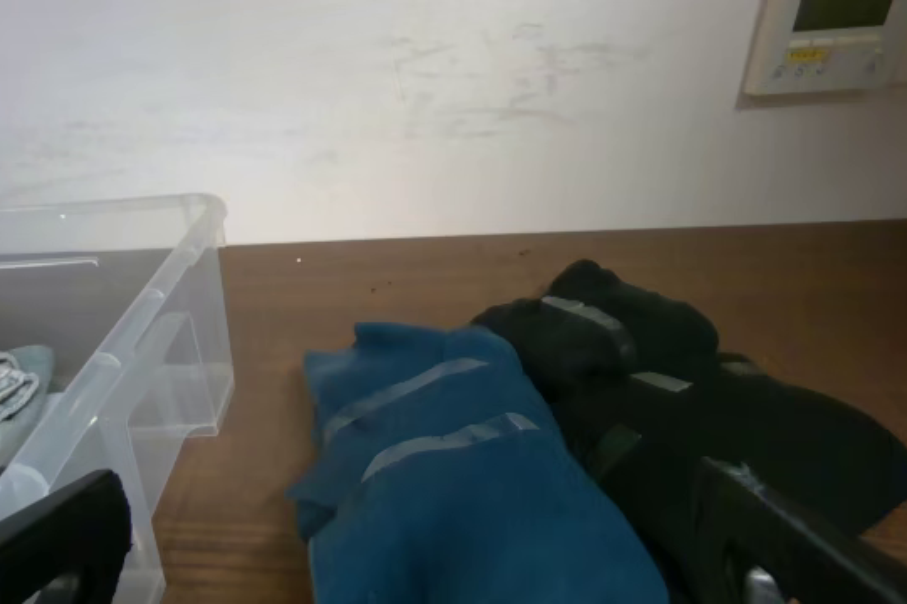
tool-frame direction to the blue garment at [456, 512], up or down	Down
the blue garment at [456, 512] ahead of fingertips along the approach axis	3 in
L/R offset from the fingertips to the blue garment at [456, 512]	Right: 1 in
